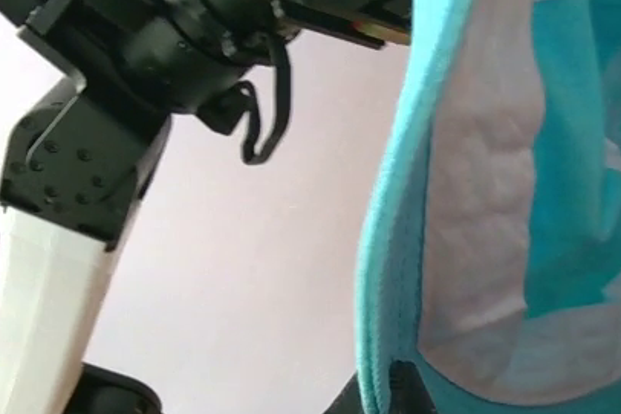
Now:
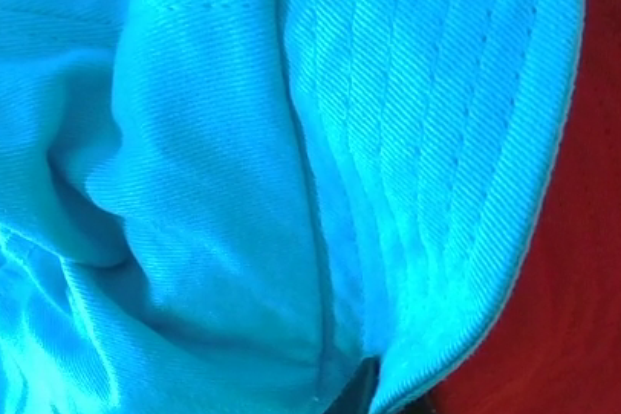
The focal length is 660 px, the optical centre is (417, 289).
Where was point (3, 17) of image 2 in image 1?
out of view
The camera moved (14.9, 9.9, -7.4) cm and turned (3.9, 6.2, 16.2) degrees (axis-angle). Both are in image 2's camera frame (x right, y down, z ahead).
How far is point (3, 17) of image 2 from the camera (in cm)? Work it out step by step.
Same point in image 1: out of view, so can't triangulate
Depth ≈ 12.7 cm
